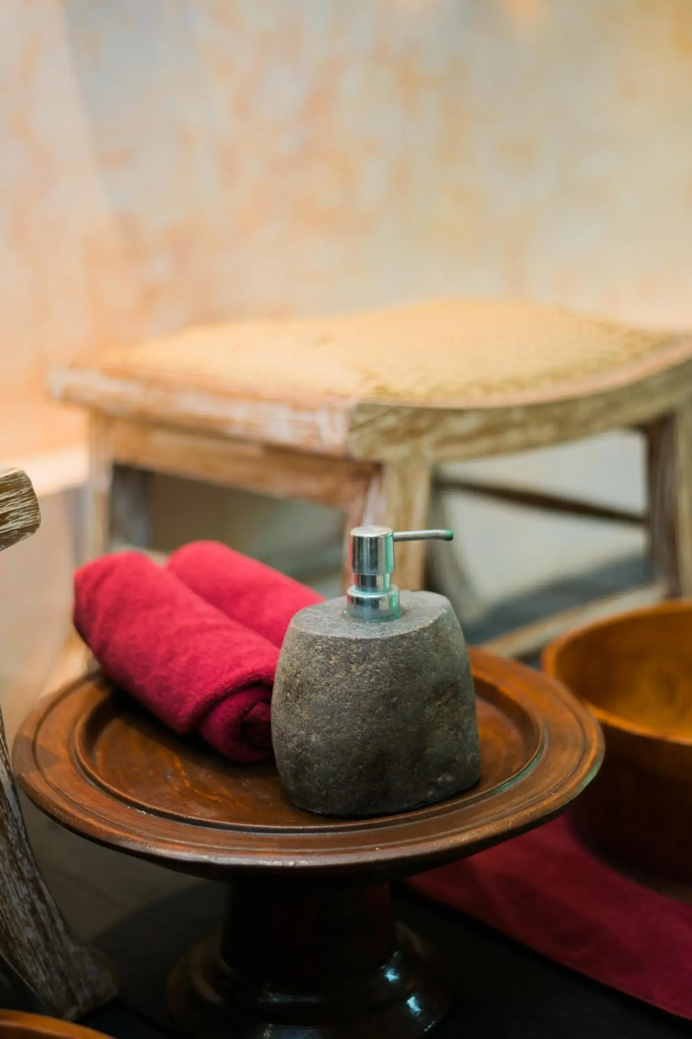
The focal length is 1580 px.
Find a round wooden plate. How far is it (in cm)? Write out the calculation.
Pixel: (252, 804)
Edges: (27, 788), (593, 771)
Apparent size = sqrt((593 - 27)**2 + (788 - 771)**2) = 566 px
Real size ~ 30.6 cm
Depth = focal length * real size / apparent size = 1580 * 30.6 / 566 = 85.4 cm
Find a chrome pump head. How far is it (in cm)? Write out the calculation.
Pixel: (379, 569)
Edges: (356, 616), (400, 530)
Apparent size = sqrt((400 - 356)**2 + (616 - 530)**2) = 97 px
Real size ~ 5.1 cm
Depth = focal length * real size / apparent size = 1580 * 5.1 / 97 = 83.1 cm
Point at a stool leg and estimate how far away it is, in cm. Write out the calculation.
Pixel: (98, 488)
Edges: (96, 558), (100, 415)
Apparent size = sqrt((100 - 96)**2 + (558 - 415)**2) = 143 px
Real size ~ 12.2 cm
Depth = focal length * real size / apparent size = 1580 * 12.2 / 143 = 134.8 cm
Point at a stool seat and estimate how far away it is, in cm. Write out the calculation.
Pixel: (402, 353)
Edges: (98, 362), (685, 349)
Apparent size = sqrt((685 - 98)**2 + (362 - 349)**2) = 587 px
Real size ~ 46.3 cm
Depth = focal length * real size / apparent size = 1580 * 46.3 / 587 = 124.6 cm
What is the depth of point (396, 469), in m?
1.126
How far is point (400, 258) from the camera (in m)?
1.804
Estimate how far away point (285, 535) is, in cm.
163.5
